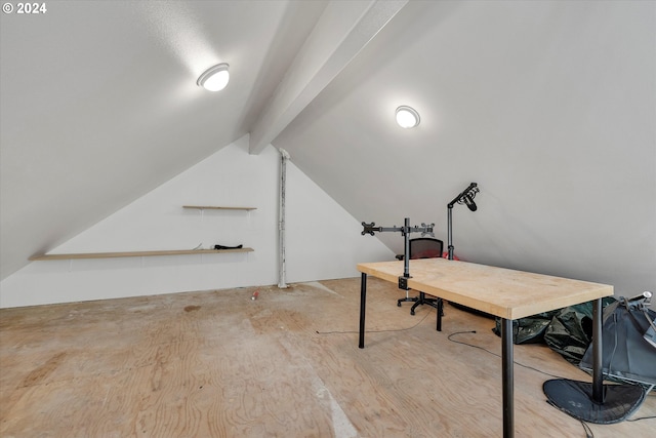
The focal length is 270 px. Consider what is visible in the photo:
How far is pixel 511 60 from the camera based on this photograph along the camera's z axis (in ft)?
4.83

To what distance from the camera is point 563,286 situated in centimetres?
153

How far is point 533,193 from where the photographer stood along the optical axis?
2.08 meters

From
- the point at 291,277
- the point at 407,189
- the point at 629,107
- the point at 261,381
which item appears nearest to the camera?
the point at 629,107

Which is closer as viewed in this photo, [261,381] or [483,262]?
[261,381]

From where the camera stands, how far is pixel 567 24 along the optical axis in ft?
4.05

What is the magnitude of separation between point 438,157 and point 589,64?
3.80 ft

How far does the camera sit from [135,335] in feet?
8.12

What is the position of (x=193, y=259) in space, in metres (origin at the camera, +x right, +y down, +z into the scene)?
(-2.02, 0.60, 4.05)

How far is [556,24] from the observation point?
126cm

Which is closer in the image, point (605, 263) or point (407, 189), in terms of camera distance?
point (605, 263)

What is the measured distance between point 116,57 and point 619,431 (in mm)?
3059

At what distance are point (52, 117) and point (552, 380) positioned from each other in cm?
329

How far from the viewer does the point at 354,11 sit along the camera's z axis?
4.59 feet

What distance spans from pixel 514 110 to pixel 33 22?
226cm

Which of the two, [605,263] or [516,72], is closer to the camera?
[516,72]

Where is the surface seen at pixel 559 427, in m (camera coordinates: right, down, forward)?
(1.20, 1.08, 1.41)

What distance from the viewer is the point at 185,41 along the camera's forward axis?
1.41m

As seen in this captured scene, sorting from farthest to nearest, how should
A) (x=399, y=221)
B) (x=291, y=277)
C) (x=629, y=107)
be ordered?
(x=291, y=277) → (x=399, y=221) → (x=629, y=107)

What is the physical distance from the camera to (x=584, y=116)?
1475 millimetres

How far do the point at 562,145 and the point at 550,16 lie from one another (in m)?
0.77

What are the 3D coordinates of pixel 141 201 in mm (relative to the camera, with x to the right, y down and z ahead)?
(-2620, -245, 3805)

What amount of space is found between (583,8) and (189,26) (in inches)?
70.4
